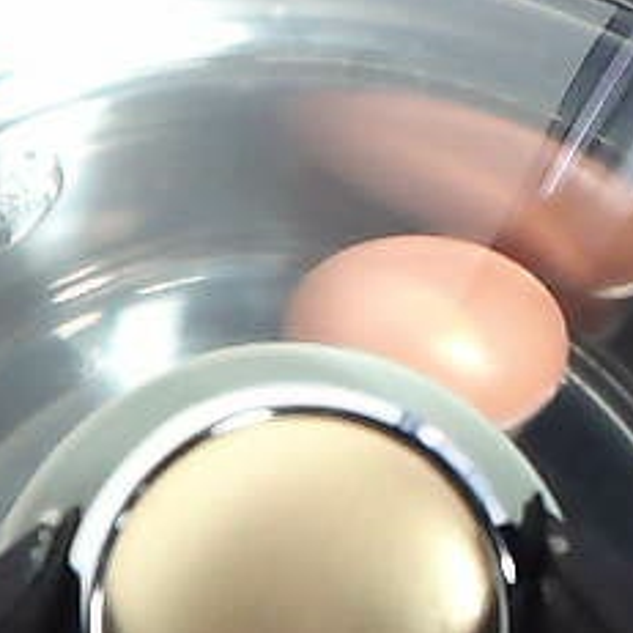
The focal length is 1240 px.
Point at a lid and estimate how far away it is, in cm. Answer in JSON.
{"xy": [67, 168], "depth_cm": 20.4}
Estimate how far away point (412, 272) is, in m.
0.200
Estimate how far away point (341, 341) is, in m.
0.197
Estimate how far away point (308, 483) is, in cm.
11.3
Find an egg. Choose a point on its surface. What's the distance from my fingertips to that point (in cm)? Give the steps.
Where the fingertips would meet: pixel (296, 551), depth ≈ 13.3 cm
Egg: pixel (437, 305), depth ≈ 19.7 cm
Forward = object depth - fingertip depth = 19.7 - 13.3 = 6.4 cm
Right of the fingertips ≈ 2.2 cm
Down from the fingertips ≈ -2.6 cm
Total distance = sqrt(forward^2 + right^2 + down^2) = sqrt(6.4^2 + 2.2^2 + (-2.6)^2) = 7.2 cm
